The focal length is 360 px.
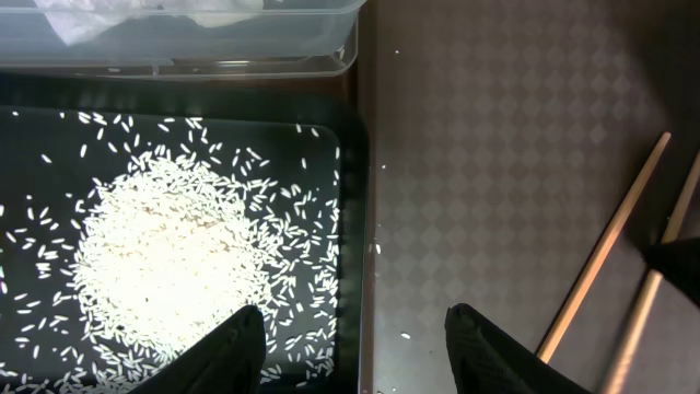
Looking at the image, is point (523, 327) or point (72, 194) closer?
point (72, 194)

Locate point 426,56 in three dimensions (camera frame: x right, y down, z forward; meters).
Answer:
(0.048, -0.092, 0.231)

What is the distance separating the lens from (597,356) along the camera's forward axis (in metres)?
0.258

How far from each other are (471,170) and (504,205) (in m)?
0.034

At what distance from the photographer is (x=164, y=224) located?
21.0 cm

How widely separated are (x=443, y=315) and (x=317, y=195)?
117 millimetres

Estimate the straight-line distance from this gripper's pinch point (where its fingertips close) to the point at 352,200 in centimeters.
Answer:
13.2

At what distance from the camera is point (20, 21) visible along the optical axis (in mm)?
166

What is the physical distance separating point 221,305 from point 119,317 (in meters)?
0.058

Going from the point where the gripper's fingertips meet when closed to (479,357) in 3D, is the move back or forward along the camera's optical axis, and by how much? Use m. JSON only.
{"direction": "back", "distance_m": 0.024}

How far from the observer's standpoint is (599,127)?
25.2 centimetres

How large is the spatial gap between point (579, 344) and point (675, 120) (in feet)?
0.590

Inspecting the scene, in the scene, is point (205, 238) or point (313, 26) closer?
point (313, 26)

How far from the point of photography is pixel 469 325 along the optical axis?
0.077 metres

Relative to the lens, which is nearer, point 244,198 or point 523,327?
point 244,198

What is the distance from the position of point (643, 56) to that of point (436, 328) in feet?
0.809

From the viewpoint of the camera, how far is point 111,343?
0.683 feet

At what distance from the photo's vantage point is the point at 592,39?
24.9 cm

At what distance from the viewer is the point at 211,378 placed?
64mm

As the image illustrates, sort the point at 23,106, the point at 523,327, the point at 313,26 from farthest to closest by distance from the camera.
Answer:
the point at 523,327
the point at 23,106
the point at 313,26

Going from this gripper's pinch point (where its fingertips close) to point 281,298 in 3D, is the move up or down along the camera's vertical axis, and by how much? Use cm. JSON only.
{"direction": "down", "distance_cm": 2.9}

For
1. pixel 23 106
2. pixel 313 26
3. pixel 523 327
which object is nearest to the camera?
pixel 313 26

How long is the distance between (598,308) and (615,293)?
1.7 centimetres

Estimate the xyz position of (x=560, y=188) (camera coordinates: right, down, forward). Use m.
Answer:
(0.147, -0.006, 0.249)

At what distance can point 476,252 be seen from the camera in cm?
24.1

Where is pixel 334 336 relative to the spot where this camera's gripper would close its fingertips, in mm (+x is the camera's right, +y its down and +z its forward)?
(-11, 56, 133)

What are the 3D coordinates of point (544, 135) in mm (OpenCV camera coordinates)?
(133, -44, 246)
